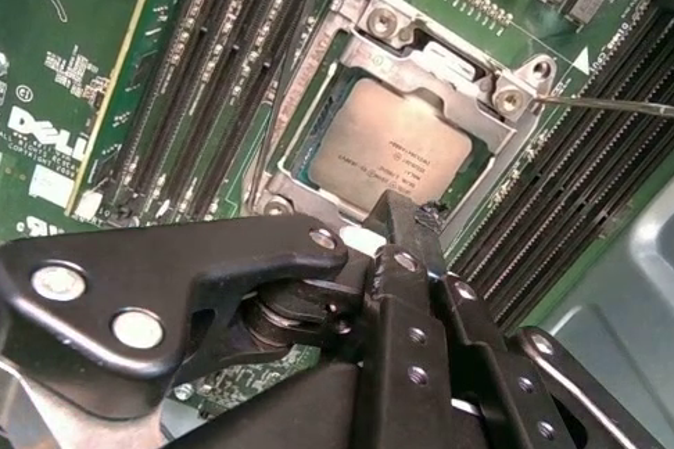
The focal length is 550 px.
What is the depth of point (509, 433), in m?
0.082
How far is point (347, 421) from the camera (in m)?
0.076
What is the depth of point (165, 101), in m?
0.171
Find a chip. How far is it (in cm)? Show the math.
Position in the image: (386, 139)
Edges: (332, 122), (449, 186)
Size in the image = sqrt((449 - 332)**2 + (186 - 122)**2) = 133 px
True size ~ 4.4 cm
Distance from the camera = focal length * true size / size in the image = 550 * 4.4 / 133 = 18.2 cm
